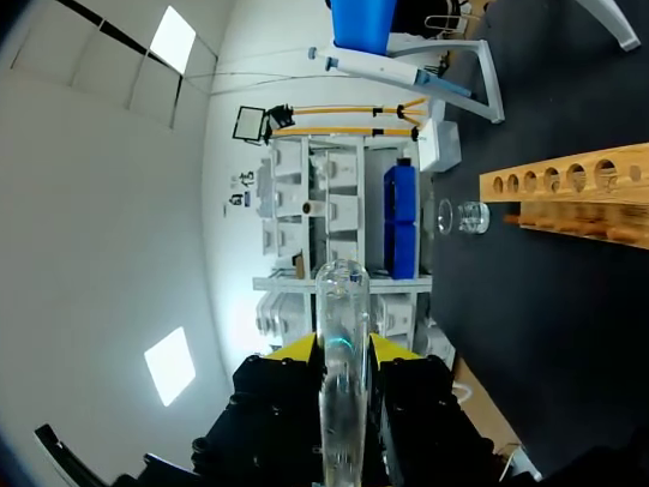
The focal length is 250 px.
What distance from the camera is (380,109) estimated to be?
70.92 inches

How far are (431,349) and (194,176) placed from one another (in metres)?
2.863

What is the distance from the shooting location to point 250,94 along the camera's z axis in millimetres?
2337

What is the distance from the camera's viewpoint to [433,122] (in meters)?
0.484

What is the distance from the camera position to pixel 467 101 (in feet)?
0.983

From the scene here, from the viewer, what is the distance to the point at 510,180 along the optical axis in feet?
0.668

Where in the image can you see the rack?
[586, 198]

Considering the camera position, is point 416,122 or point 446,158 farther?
point 416,122

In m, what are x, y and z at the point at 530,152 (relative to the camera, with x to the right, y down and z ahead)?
(0.278, -0.126, 0.243)

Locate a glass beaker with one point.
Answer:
[473, 217]

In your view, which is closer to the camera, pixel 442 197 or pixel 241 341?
pixel 442 197

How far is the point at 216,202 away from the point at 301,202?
1.162 m

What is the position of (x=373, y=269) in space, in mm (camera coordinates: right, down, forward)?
(472, 248, 2405)

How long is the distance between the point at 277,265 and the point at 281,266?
0.133ft

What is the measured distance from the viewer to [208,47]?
2.065 metres

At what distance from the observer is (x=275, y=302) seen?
7.016ft

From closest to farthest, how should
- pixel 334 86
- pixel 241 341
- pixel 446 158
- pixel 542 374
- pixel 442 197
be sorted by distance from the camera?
pixel 542 374
pixel 446 158
pixel 442 197
pixel 334 86
pixel 241 341

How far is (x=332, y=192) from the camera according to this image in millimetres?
1901

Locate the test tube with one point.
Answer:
(343,359)

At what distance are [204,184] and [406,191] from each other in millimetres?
2093
